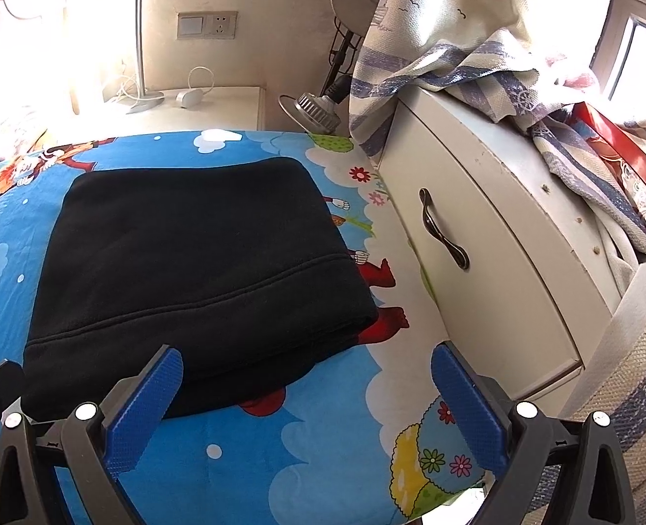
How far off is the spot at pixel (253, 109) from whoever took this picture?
66.8 cm
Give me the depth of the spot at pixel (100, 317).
18.3 cm
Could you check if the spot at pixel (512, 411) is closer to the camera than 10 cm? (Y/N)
Y
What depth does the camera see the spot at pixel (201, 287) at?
21.6 cm
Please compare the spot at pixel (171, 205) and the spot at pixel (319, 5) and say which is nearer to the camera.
the spot at pixel (171, 205)
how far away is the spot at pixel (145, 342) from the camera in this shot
17.6 cm
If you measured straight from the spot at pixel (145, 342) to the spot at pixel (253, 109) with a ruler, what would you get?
65.8 cm
